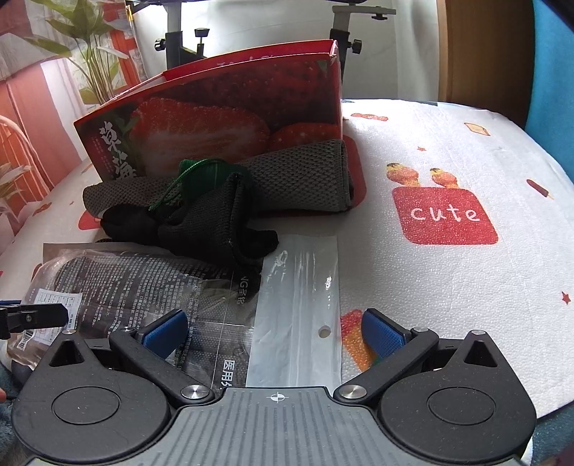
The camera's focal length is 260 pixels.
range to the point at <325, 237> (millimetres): 204
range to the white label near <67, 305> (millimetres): 168
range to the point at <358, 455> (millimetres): 37
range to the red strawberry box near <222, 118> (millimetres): 207
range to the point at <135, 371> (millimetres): 68
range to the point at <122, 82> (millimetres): 597
